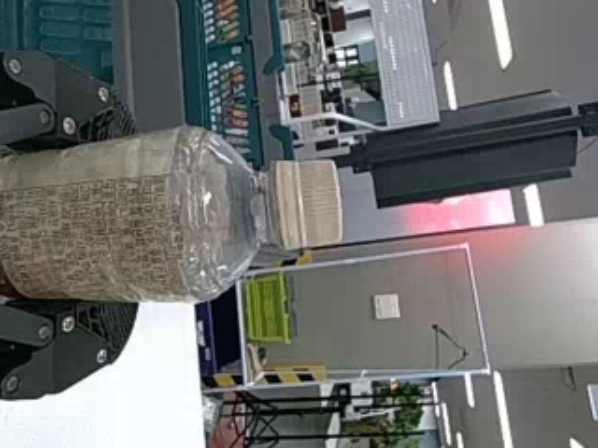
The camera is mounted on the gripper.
depth to pixel <522, 271>: 2.0m
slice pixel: not in the image
lens-to-wall at pixel <555, 288> distance: 2.0m
camera range to pixel <488, 260>: 2.1m
